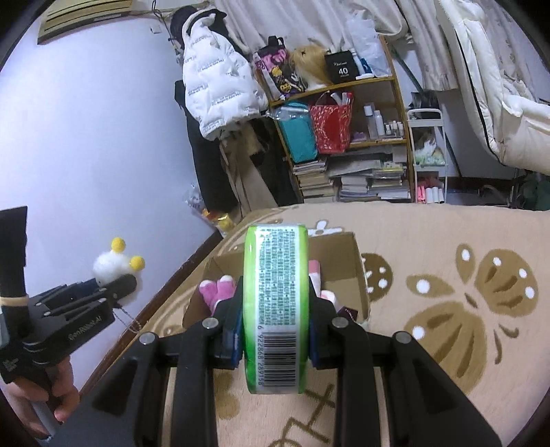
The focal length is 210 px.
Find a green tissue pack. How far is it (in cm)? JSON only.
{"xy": [275, 302], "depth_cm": 8.4}
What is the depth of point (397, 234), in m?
0.402
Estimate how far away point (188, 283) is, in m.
0.536
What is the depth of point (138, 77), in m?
0.867
